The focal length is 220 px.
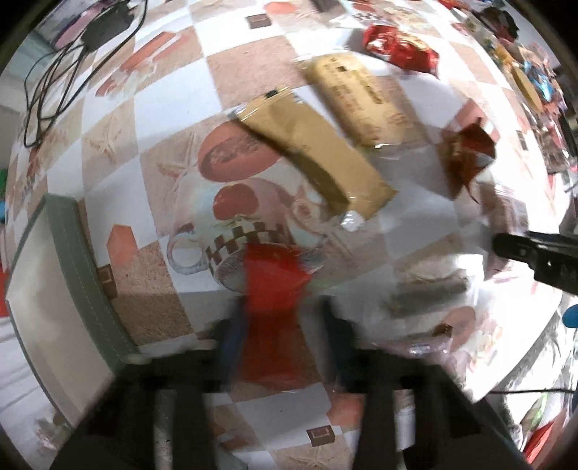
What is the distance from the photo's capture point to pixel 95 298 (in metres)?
0.123

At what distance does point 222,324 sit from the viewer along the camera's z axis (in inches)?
3.62

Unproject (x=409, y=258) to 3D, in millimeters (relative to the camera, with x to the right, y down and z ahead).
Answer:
(87, 8, 137)

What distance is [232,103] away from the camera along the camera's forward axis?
129 mm

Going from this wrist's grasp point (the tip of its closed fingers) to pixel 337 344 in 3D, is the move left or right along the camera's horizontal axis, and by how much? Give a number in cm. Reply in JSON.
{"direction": "right", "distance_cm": 2.1}

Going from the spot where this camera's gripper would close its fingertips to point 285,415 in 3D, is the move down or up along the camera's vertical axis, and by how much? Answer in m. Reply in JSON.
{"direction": "down", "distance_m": 0.100}

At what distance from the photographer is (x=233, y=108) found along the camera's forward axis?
0.423ft

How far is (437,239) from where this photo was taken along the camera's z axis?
13.6 cm

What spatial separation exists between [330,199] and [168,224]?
105 millimetres

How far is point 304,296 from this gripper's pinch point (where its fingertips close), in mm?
14

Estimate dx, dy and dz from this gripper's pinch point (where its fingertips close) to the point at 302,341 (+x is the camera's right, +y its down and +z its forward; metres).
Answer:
(0.012, 0.027, 0.006)

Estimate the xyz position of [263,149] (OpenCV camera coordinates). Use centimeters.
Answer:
(-1.3, -6.2, 13.1)

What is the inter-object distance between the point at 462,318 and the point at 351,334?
5.54 inches

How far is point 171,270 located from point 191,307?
0.092 feet

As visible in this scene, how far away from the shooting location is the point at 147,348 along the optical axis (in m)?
0.135

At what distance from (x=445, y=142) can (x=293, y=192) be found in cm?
13.8

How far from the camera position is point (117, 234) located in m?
0.131

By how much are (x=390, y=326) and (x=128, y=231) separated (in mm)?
199

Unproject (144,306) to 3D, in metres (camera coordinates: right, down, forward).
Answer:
(-0.101, 0.043, 0.134)

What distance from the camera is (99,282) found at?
0.130 m

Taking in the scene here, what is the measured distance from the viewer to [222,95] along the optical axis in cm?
12.8

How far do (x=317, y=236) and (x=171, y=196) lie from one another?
0.324 ft
